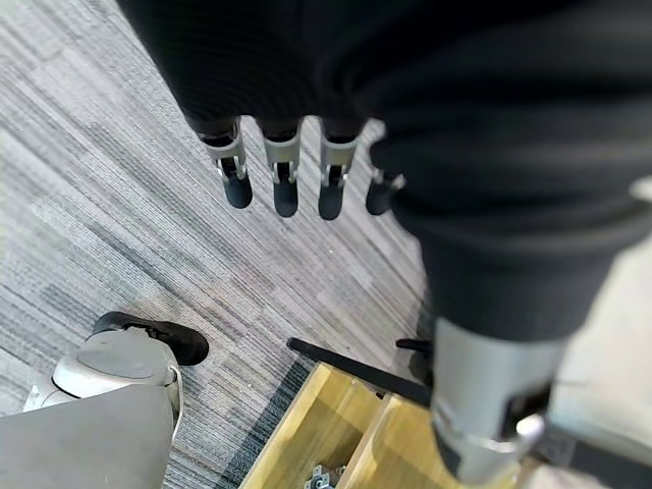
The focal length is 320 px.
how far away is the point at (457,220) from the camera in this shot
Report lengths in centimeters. The depth is 5.0 centimeters.
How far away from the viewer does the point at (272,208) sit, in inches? Roughly 25.8 inches from the viewpoint.
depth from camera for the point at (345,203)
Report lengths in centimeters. 75.0 centimeters, roughly.
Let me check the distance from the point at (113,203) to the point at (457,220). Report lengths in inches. The distance is about 24.3 inches.
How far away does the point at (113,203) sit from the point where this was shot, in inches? 20.7 inches from the camera.
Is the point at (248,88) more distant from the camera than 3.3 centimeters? Yep
